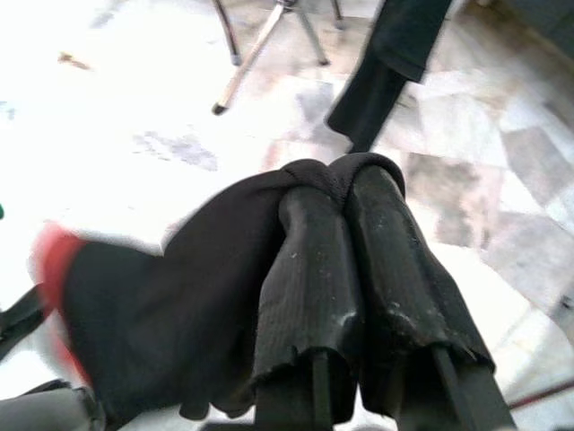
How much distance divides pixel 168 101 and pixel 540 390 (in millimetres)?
1257

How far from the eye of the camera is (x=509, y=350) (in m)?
0.92

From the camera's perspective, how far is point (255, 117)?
111.3 centimetres

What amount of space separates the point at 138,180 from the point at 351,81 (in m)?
0.60

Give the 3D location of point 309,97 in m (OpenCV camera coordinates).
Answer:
(0.077, -0.375, 1.186)

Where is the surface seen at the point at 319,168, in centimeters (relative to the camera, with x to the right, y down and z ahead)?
(0.9, -1.1, 9.5)

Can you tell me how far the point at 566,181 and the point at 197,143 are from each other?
3.917 ft

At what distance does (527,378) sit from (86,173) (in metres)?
1.23

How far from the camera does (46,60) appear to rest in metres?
1.09

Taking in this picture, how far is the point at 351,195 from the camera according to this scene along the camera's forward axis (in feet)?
0.26

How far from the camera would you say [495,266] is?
1009 millimetres

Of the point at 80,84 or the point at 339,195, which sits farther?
the point at 80,84

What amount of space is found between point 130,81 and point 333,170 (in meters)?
1.19

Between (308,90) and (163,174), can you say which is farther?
(308,90)

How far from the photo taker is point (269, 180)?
10.5cm

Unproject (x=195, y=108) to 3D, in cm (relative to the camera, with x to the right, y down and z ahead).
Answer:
(-27.2, -31.4, 109.3)

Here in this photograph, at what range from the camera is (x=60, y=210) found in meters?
0.90

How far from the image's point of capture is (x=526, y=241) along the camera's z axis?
1059 millimetres

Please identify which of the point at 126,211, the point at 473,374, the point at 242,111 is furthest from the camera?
the point at 242,111

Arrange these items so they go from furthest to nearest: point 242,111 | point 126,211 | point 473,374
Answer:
point 242,111, point 126,211, point 473,374

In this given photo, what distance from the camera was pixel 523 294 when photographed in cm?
98.7

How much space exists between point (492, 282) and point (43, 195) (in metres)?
1.20
